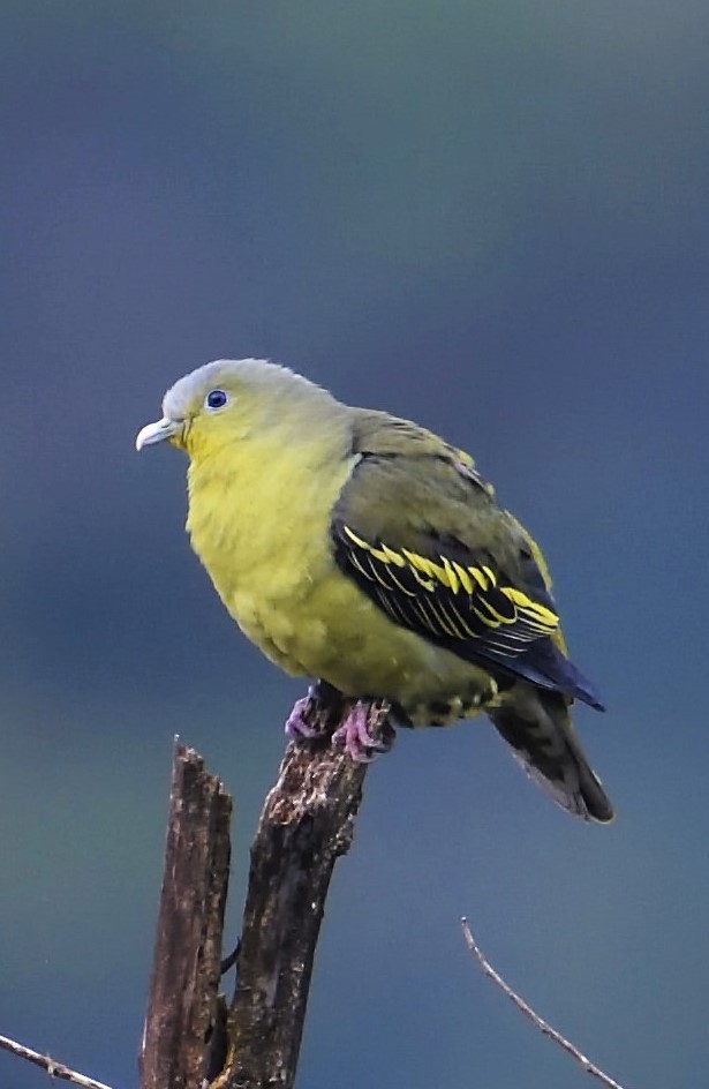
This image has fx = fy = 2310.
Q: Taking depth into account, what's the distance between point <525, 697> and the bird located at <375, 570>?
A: about 11 centimeters
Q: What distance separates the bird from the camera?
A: about 86 centimeters
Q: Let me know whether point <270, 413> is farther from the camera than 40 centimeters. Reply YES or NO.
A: YES
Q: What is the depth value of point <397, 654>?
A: about 87 centimeters
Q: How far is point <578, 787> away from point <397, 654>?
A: about 14 centimeters
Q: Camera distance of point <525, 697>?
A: about 94 centimeters
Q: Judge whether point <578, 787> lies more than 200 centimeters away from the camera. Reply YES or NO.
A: NO
